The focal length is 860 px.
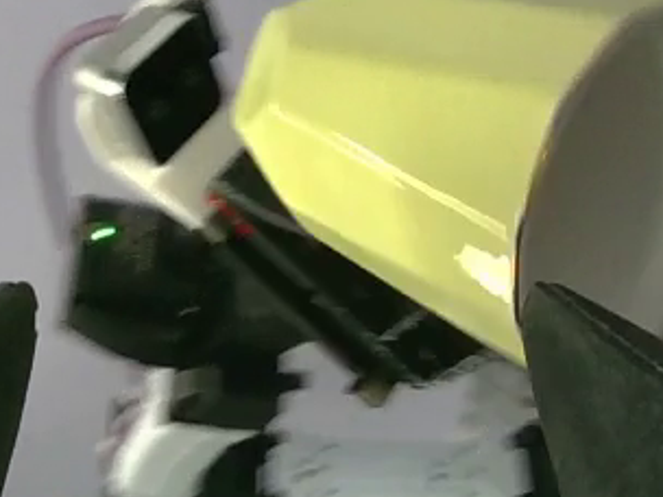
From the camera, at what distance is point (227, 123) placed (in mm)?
317

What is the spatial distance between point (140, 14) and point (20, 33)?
0.579 m

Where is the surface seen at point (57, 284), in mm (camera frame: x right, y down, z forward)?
(-280, 36, 864)

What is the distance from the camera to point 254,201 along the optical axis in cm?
27.8

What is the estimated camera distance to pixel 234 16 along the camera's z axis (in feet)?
2.900

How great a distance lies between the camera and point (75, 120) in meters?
0.845

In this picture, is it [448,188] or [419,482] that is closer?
[448,188]

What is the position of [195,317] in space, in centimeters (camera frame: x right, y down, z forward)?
(-5.8, 2.9, 36.3)

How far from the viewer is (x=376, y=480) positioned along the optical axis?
652mm

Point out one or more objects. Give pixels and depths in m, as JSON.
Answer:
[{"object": "mug", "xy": [454, 182], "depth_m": 0.193}]

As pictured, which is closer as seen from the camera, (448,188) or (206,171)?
(448,188)

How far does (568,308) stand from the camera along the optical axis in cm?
13.0

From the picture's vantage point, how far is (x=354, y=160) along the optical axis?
0.213 meters

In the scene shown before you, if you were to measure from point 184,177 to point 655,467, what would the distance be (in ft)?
0.777

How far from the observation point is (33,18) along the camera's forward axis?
816 mm

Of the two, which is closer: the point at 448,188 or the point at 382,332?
the point at 448,188

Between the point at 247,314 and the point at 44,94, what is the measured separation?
1.846 feet

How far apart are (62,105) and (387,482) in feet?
1.581
